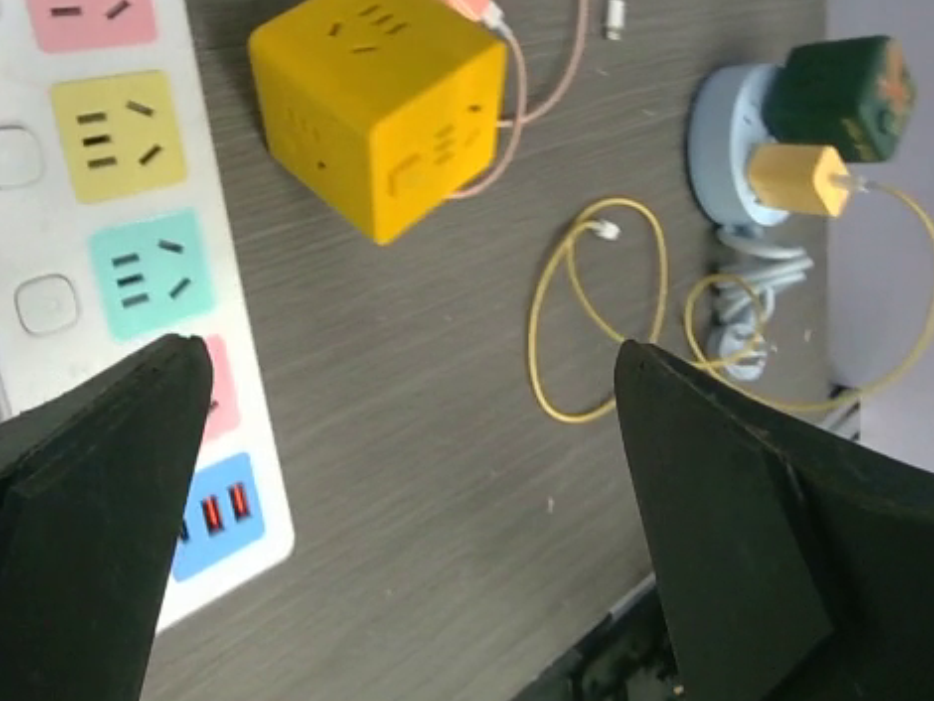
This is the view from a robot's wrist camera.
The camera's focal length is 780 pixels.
- If an ultrasonic sensor beside the lens pinged both, which echo would return first: the yellow cube adaptor at x=378, y=80 or the yellow plug at x=803, y=179?
= the yellow cube adaptor
- After turning this image 90 degrees to the left, is the yellow plug at x=803, y=179 in the top or bottom half?
= top
- Sorting objects by depth in ascending order, with depth measured from the camera, which comes first, the yellow cube adaptor at x=378, y=80 or the yellow plug at x=803, y=179?
= the yellow cube adaptor
- Which of the yellow cube adaptor at x=378, y=80 or the yellow plug at x=803, y=179 could be slid right, as the camera sees it, without getting any closer to the other?
= the yellow plug
